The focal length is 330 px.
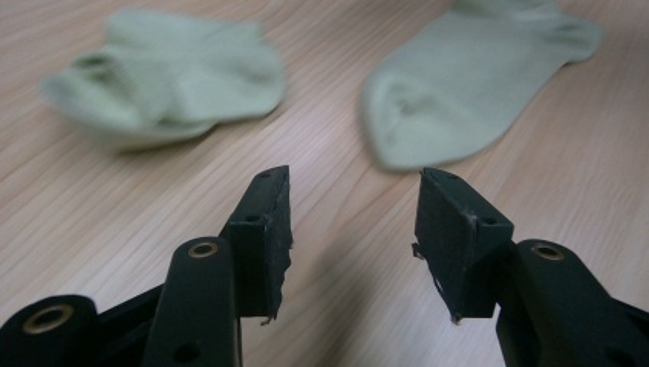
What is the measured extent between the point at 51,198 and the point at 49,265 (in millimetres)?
30

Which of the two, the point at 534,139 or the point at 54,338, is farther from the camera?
the point at 534,139

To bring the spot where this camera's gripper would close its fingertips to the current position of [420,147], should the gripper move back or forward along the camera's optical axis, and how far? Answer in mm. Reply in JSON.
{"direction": "forward", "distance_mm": 44}

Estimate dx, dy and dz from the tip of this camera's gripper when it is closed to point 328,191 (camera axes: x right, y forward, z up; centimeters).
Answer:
(-0.8, 3.2, 0.4)

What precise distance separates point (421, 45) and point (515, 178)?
0.327ft

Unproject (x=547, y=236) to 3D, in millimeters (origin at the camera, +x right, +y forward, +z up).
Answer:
(96, 143, -23)

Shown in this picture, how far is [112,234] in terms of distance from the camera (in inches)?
5.05

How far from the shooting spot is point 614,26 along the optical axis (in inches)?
9.24

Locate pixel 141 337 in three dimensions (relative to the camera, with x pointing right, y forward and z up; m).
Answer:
(-0.035, 0.063, -0.029)

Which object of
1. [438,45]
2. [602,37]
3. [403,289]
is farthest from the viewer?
[602,37]

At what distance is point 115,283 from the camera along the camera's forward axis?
0.119 meters

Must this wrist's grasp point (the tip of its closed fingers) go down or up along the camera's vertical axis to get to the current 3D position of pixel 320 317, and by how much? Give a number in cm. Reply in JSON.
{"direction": "down", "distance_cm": 4.0}

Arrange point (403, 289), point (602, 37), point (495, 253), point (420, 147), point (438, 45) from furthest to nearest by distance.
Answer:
point (602, 37) > point (438, 45) > point (420, 147) > point (403, 289) > point (495, 253)

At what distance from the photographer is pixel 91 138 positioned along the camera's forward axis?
15.1cm

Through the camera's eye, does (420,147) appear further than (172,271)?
Yes

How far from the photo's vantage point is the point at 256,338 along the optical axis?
0.113 metres

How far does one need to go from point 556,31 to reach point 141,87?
254mm

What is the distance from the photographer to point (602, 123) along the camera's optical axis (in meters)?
0.182

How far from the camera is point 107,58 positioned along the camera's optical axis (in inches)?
5.86

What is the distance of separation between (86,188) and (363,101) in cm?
13.2

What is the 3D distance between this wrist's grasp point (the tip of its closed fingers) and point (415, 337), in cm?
5.2

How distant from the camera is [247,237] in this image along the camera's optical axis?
0.072 metres

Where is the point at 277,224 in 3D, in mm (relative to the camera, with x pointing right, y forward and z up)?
(-11, 81, -10)

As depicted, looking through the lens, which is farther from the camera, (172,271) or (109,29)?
(109,29)

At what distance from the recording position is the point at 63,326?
53 mm

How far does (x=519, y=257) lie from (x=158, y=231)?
12.3cm
